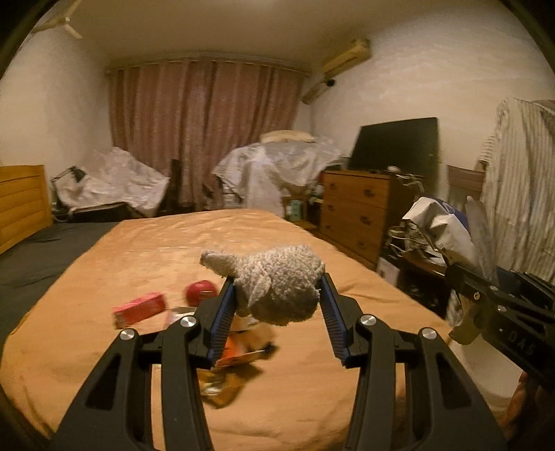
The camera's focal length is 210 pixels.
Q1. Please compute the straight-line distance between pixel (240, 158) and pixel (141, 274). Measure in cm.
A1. about 190.9 cm

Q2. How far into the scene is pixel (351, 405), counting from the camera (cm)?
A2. about 21.2 cm

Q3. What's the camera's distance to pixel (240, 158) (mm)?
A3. about 2231 mm

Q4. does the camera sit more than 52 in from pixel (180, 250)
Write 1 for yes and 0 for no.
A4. 0

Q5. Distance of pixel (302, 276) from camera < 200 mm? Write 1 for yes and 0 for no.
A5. 1

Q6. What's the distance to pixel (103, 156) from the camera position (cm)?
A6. about 160.8 cm

